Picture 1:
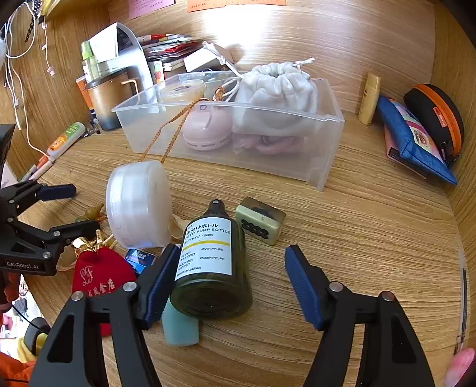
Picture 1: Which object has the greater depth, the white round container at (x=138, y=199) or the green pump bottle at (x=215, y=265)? The white round container
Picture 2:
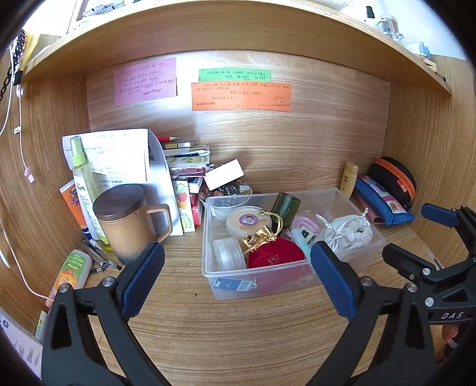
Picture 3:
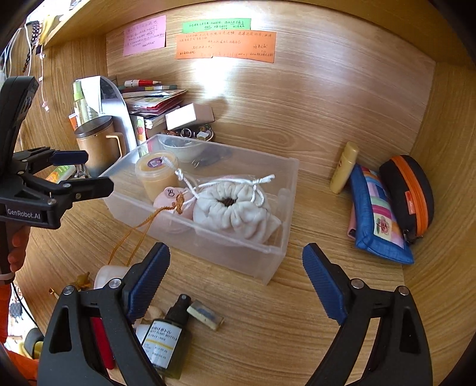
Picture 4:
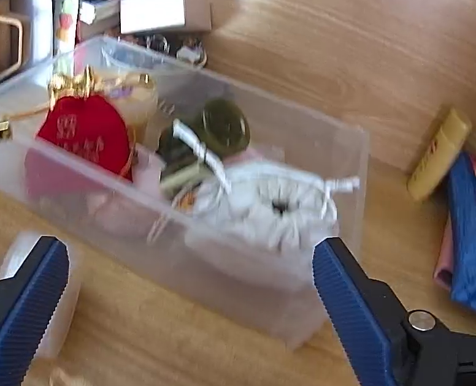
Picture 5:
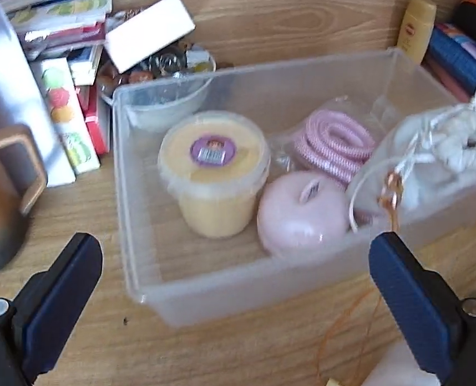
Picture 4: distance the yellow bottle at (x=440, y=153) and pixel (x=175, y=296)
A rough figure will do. 0.28 meters
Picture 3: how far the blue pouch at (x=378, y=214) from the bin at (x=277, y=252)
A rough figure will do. 0.18 meters
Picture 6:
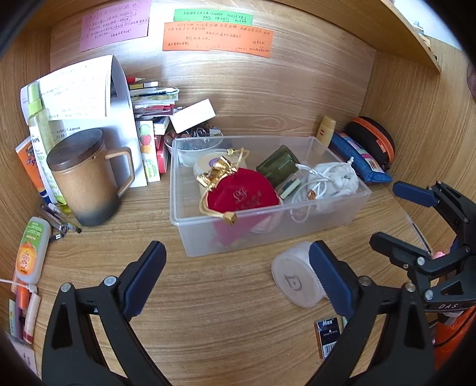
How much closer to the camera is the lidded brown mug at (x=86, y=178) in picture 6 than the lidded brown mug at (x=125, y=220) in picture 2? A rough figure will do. 0.05 meters
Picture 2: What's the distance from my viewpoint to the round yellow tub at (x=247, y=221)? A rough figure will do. 0.27 meters
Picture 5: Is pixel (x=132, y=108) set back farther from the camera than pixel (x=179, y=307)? Yes
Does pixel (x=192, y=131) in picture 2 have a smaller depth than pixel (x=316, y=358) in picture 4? No
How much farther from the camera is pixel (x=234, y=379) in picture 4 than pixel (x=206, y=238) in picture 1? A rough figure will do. 0.11 meters
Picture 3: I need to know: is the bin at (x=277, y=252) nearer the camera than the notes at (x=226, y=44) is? Yes
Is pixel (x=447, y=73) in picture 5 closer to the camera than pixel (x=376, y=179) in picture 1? No
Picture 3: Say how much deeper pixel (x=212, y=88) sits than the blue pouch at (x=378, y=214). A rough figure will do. 0.13 meters
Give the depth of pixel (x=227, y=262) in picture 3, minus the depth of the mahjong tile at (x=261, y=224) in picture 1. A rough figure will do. 0.07 meters
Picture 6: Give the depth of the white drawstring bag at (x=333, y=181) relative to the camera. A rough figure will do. 0.19 meters
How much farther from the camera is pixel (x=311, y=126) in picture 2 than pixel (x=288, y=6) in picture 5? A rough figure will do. 0.05 meters
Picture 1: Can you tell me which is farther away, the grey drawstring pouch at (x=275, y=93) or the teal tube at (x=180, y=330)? The grey drawstring pouch
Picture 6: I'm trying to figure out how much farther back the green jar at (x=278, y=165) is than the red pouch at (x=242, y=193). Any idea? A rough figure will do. 0.05 meters
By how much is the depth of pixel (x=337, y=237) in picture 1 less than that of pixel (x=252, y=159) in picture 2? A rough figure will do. 0.26 meters
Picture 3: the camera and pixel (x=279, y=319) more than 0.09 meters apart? Yes
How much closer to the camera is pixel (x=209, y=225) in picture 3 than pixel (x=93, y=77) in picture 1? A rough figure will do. 0.11 meters
